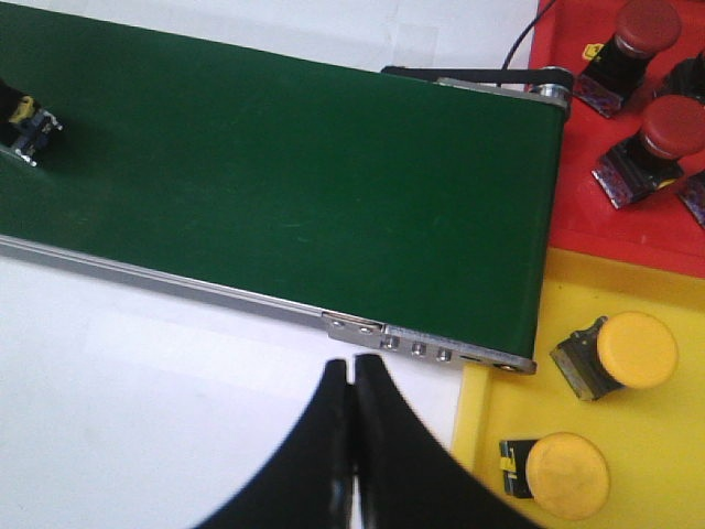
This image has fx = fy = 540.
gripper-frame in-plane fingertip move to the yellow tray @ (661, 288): Right 18.8 cm, down 6.9 cm
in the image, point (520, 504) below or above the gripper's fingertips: Below
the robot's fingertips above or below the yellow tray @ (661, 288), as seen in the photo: Below
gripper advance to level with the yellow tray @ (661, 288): 21.2 cm
